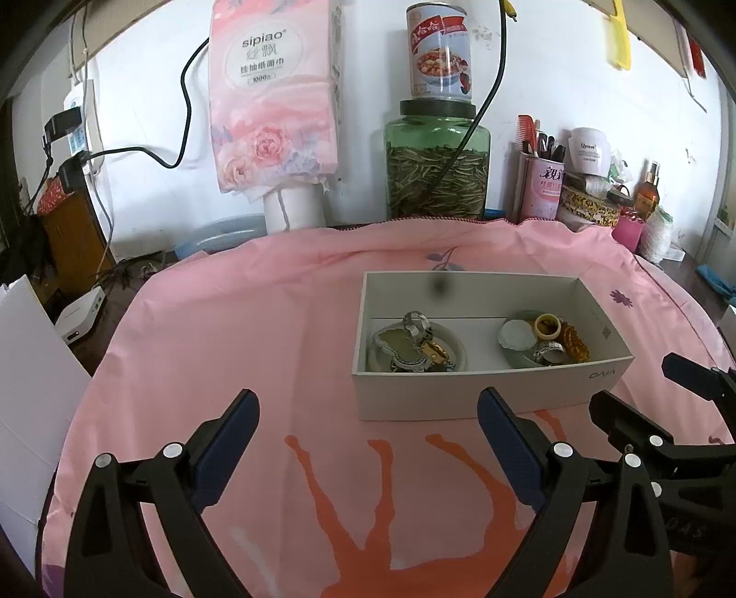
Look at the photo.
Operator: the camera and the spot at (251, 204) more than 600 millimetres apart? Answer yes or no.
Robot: no
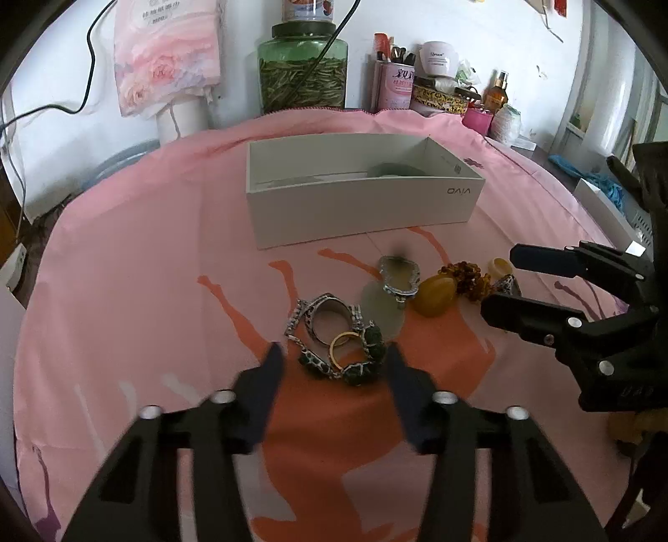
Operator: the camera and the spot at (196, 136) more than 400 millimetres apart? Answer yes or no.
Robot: no
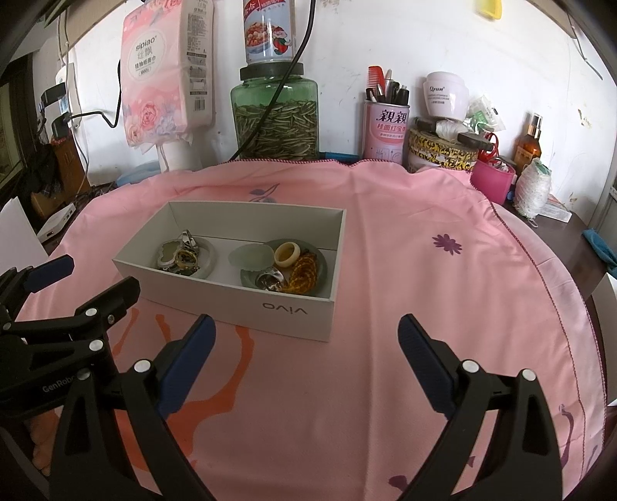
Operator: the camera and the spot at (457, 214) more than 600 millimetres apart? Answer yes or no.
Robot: no
